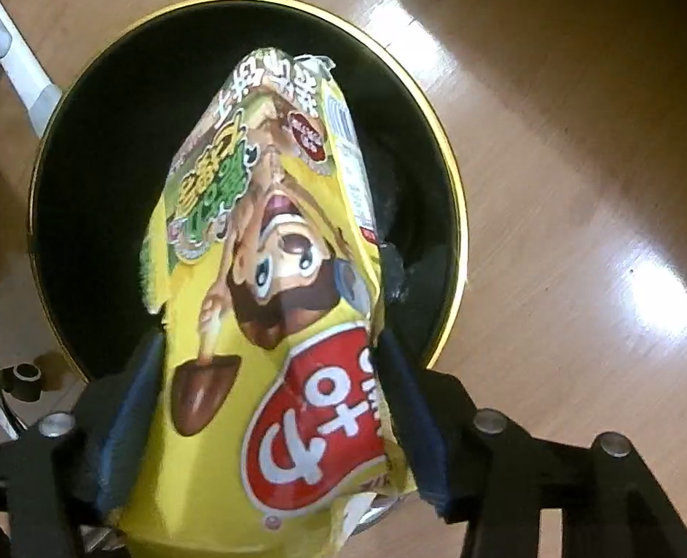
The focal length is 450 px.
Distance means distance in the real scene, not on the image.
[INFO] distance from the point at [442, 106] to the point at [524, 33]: 12.4 centimeters
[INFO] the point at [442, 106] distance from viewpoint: 41.8 centimeters
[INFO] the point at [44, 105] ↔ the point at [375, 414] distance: 59.5 centimeters
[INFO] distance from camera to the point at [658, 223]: 39.4 centimeters
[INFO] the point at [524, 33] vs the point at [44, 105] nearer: the point at [524, 33]
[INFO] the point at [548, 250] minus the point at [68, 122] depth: 20.1 centimeters
